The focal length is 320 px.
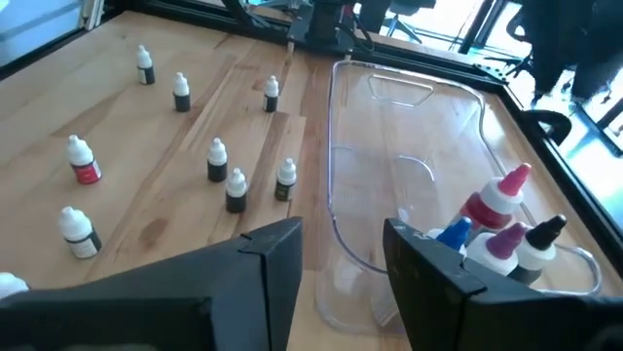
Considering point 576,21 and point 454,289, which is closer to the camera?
point 454,289

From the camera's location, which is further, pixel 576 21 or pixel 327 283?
pixel 327 283

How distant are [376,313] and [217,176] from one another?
19.6cm

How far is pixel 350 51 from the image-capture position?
58.5 centimetres

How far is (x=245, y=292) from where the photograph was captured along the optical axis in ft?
0.17

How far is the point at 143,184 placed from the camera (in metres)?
0.31

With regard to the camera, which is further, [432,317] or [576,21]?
[576,21]

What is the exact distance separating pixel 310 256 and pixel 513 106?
50.3 centimetres

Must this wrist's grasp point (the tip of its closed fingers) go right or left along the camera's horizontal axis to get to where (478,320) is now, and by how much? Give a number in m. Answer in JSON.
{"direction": "right", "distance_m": 0.017}

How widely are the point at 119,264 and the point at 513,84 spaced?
70.8cm

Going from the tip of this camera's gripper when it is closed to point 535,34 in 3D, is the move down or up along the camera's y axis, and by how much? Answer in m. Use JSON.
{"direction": "up", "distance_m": 0.109}

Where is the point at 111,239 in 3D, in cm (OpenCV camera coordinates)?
(-17.0, 5.1, 26.0)

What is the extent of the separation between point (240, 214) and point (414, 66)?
48.2cm

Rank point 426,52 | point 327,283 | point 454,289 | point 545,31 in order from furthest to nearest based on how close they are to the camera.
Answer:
point 426,52, point 327,283, point 545,31, point 454,289

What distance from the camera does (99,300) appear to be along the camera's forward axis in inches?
1.45

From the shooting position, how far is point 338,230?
1.027ft

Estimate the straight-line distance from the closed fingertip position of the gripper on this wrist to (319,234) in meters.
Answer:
0.20

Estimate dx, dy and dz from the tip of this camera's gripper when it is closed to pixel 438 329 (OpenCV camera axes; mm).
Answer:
(16, 15, -40)

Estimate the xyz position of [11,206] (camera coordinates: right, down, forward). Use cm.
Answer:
(-25.6, 2.4, 26.3)

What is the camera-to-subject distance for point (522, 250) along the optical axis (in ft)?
0.69

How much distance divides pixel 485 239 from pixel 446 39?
10.868 feet

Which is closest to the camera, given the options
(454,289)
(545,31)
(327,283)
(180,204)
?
(454,289)

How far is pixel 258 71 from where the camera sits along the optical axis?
1.659 ft

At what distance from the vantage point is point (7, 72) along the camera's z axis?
38.3cm

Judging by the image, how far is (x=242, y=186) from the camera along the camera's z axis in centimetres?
28.6

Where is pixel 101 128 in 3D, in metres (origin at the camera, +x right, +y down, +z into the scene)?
(-0.239, -0.054, 0.348)

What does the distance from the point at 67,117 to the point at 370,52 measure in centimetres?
50.2
